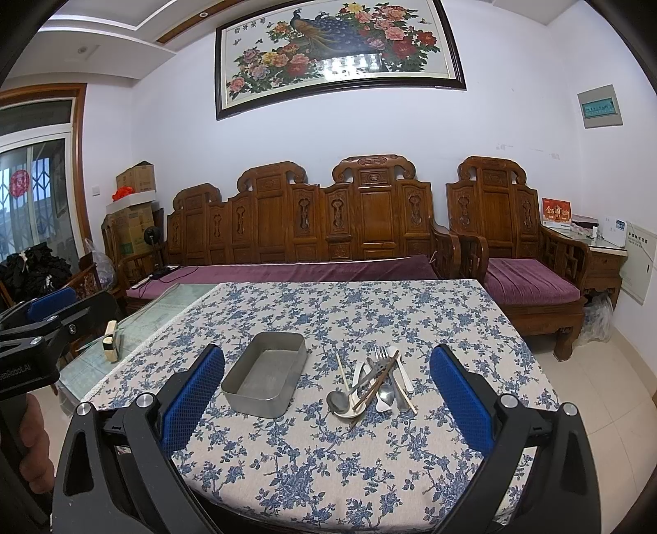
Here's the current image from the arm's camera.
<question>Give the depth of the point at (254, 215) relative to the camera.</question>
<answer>Estimated at 1.690 m.</answer>
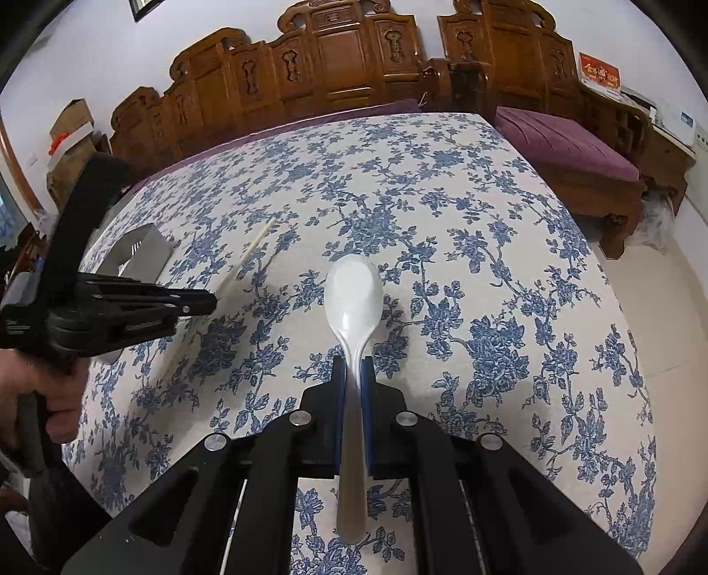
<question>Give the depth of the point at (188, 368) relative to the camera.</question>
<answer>Estimated at 0.213 m.</answer>
